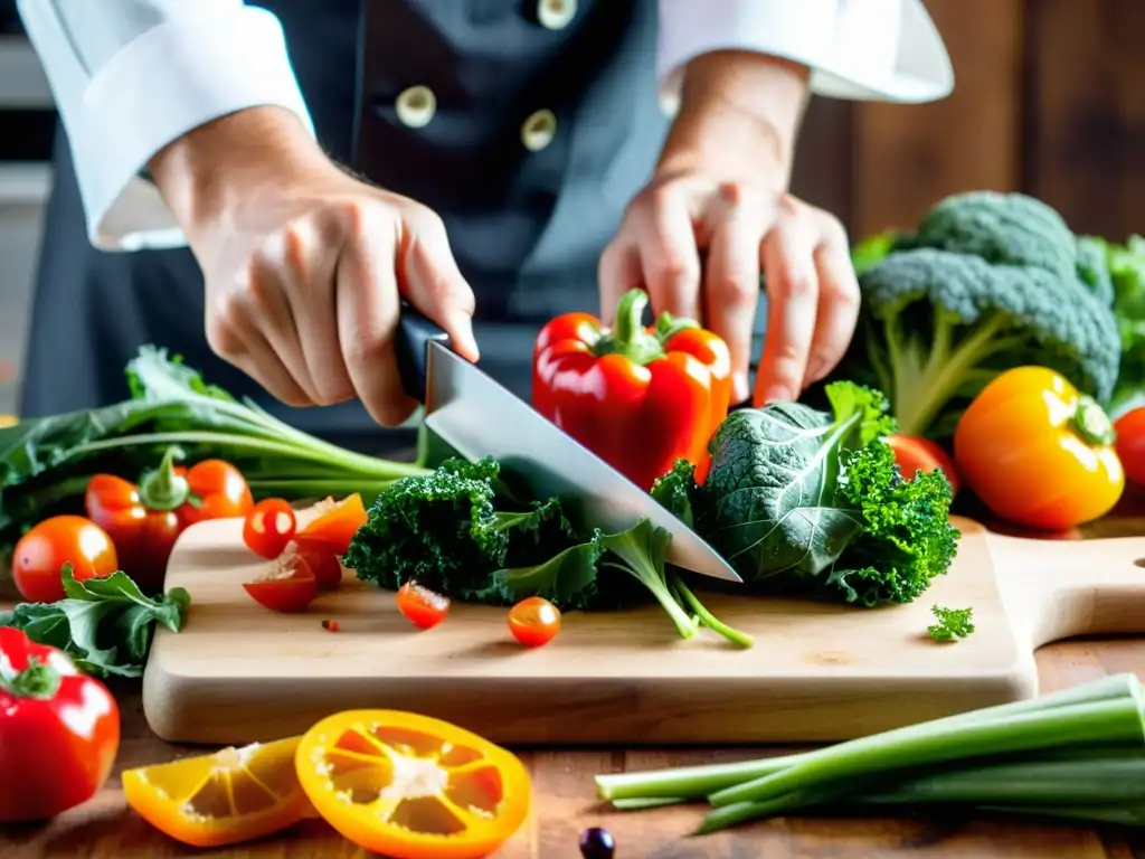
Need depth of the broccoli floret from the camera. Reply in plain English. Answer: About 47.4 inches from the camera.
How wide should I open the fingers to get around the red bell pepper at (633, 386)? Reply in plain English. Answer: Probably around 3.7 inches.
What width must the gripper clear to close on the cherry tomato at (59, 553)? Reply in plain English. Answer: roughly 1.8 inches
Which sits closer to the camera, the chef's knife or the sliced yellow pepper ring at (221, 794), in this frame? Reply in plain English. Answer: That's the sliced yellow pepper ring.
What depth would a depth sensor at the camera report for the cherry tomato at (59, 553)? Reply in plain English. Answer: About 39.9 inches from the camera.
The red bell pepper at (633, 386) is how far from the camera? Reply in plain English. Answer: About 43.1 inches.
